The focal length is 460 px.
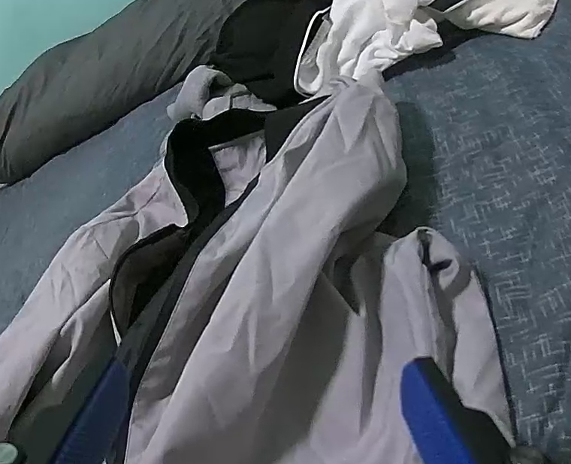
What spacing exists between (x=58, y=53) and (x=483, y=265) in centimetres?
113.2

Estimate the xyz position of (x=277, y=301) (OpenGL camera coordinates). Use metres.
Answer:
(-0.004, -0.033, -0.222)

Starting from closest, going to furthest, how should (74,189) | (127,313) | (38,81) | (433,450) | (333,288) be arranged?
(433,450)
(333,288)
(127,313)
(74,189)
(38,81)

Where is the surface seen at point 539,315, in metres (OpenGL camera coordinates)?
(0.128, -0.041, -0.204)

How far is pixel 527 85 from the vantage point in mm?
323

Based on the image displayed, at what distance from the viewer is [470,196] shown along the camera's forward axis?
0.284 meters

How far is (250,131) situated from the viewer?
46.1cm

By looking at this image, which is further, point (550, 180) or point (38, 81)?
point (38, 81)

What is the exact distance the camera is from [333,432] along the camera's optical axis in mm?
209

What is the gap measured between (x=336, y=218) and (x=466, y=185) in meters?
0.109

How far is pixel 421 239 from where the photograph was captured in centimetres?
24.1

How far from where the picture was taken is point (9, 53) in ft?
3.838

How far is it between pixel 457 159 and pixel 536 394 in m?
0.184

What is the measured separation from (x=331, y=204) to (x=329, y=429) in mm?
117

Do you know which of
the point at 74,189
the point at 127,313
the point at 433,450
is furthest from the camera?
the point at 74,189

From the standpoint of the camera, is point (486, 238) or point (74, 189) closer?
point (486, 238)

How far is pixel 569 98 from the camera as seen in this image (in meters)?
0.286

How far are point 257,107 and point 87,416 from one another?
0.449m

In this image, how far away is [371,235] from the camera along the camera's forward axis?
0.284 m

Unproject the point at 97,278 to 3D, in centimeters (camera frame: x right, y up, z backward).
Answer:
(-17.7, -4.4, -40.9)

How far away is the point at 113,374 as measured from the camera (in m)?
0.104

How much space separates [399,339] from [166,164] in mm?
312

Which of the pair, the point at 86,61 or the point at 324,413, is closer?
the point at 324,413
